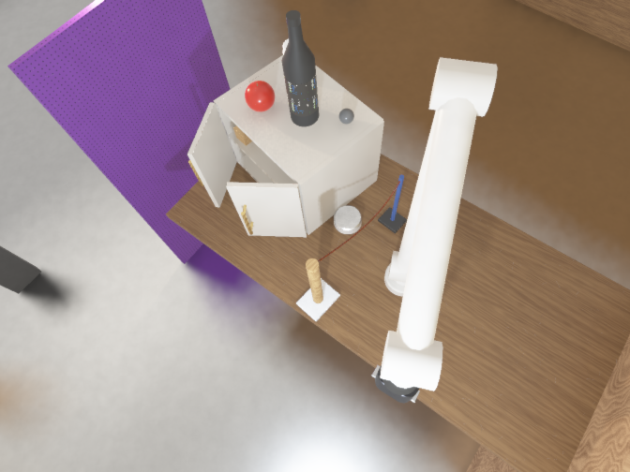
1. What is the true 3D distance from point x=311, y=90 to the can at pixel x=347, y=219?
0.41 m
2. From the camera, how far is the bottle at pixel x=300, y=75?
0.98 m
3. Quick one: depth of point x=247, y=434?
1.84 m
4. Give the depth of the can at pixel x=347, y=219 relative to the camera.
1.29 m
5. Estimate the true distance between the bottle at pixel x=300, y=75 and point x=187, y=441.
1.59 m
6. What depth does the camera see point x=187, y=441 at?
1.84 m
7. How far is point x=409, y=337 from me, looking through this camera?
0.67 m
